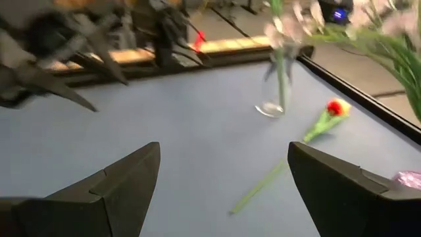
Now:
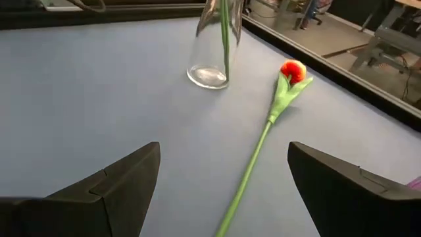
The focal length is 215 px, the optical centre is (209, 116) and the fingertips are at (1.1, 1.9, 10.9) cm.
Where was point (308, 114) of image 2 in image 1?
[341, 140]
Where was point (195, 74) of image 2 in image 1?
[262, 106]
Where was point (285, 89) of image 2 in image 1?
[324, 120]
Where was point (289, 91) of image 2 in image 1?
[327, 121]
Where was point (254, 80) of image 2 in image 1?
[304, 112]
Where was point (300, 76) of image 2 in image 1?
[340, 111]
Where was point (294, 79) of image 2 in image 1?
[335, 114]
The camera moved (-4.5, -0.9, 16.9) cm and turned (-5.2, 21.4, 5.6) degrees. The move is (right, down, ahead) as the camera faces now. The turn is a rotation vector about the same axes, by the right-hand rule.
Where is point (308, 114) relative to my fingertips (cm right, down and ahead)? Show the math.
Same point in image 1: (341, 140)
Lens distortion: small
Corrected for the turn = (341, 140) rotated by (5.2, -21.4, -5.6) degrees = (248, 111)
Shift in x = 248 - 308 = -60 px
Pixels from centre = 248 - 209 = 39 px
Depth = (focal length * move right - pixels from centre * move ahead) / shift = (215 * (-4.5) - 39 * 16.9) / (-60) = (-967.5 - 659.1) / (-60) = -1626.6 / (-60) = 27.1 cm
Right of the camera = (x - centre x) * depth / focal length = (308 - 209) * 27.1 / 215 = 12.5 cm
Down from the camera = (y - centre y) * depth / focal length = (114 - 116) * 27.1 / 215 = -0.3 cm
From the fingertips = (right, down, depth) - fingertips = (12.5, -0.3, 27.1) - (1.1, 1.9, 10.9) = (11.4, -2.2, 16.2) cm
Between the fingers? no
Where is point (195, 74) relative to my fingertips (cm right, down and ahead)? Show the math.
Same point in image 1: (262, 106)
Lens distortion: small
Corrected for the turn = (262, 106) rotated by (5.2, -21.4, -5.6) degrees = (178, 85)
Shift in x = 178 - 195 = -17 px
Pixels from centre = 178 - 209 = -31 px
Depth = (focal length * move right - pixels from centre * move ahead) / shift = (215 * (-4.5) - (-31) * 16.9) / (-17) = (-967.5 - (-523.9)) / (-17) = -443.6 / (-17) = 26.1 cm
Right of the camera = (x - centre x) * depth / focal length = (195 - 209) * 26.1 / 215 = -1.7 cm
Down from the camera = (y - centre y) * depth / focal length = (74 - 116) * 26.1 / 215 = -5.1 cm
From the fingertips = (right, down, depth) - fingertips = (-1.7, -5.1, 26.1) - (1.1, 1.9, 10.9) = (-2.8, -7.0, 15.2) cm
Between the fingers? no
